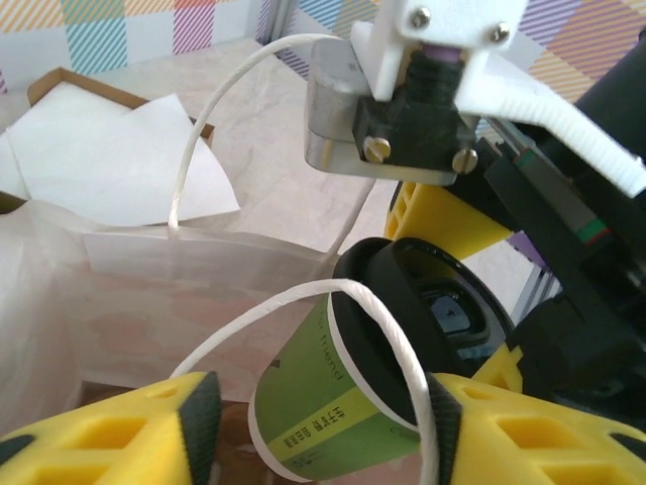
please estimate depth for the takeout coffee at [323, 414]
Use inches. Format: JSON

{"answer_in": 6.0}

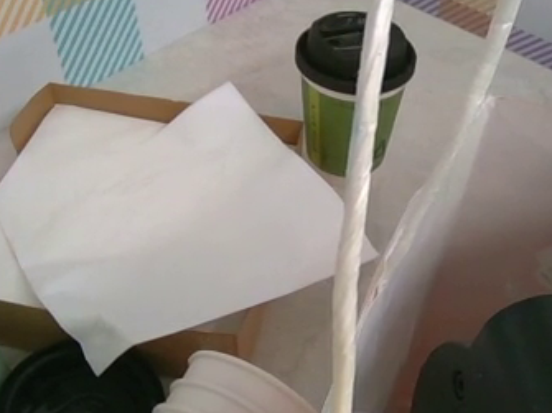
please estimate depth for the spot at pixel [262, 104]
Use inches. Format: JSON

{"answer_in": 24.3}

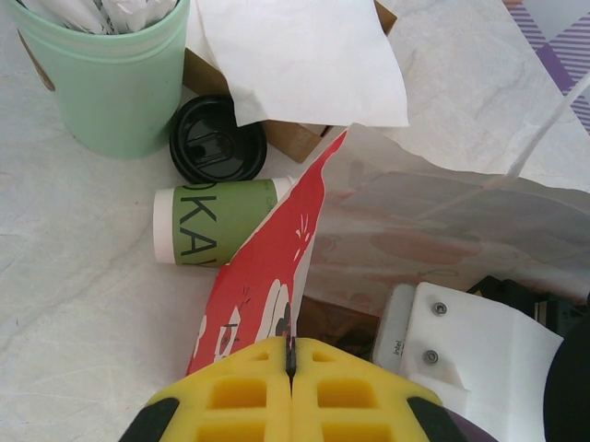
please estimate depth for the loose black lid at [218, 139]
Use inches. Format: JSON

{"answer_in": 13.6}

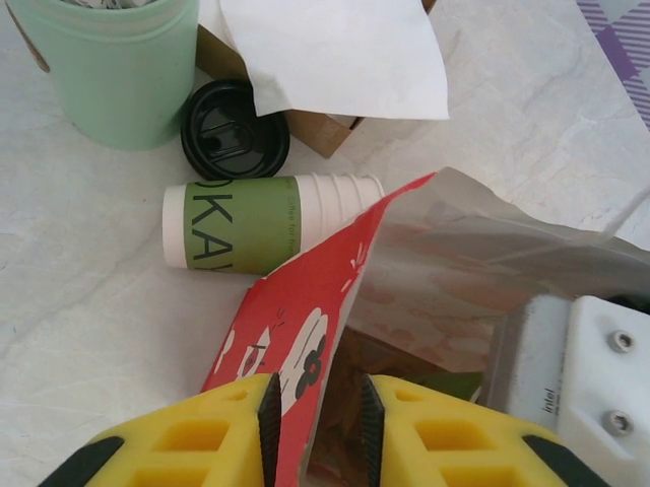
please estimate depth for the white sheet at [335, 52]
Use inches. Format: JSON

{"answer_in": 14.2}

